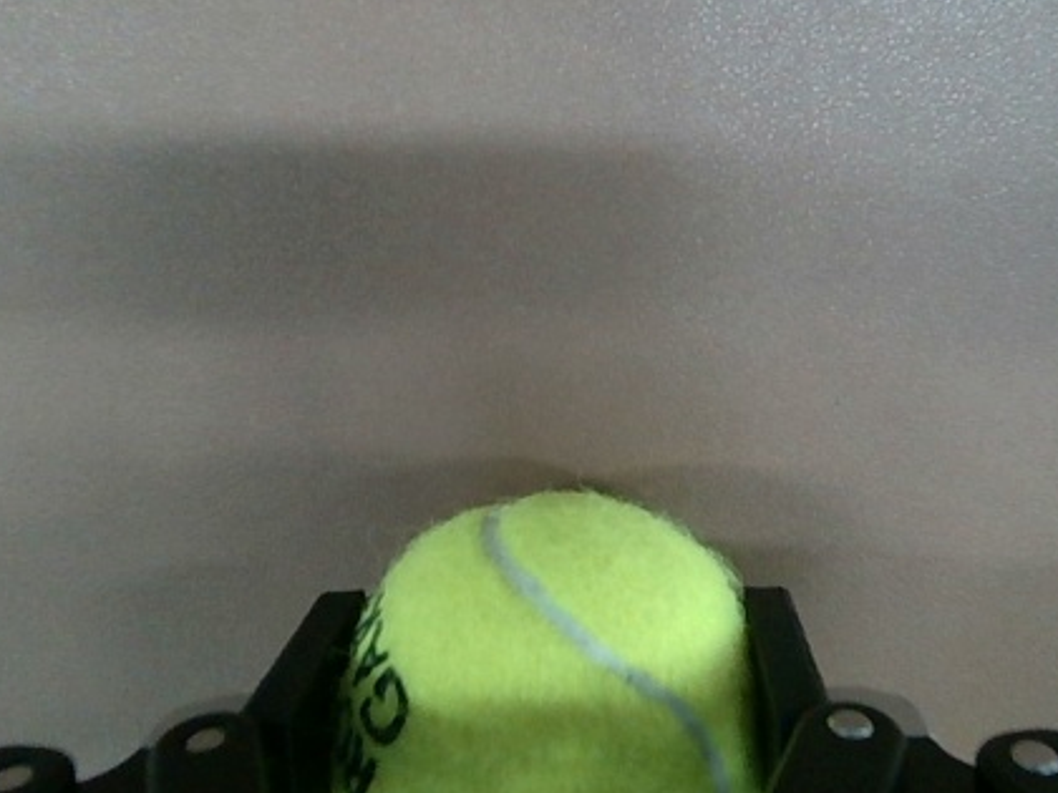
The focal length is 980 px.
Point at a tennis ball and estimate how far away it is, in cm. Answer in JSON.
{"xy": [547, 683], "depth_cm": 12.0}
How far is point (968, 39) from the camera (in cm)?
15.3
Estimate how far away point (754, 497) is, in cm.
16.6
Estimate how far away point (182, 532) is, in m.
0.168
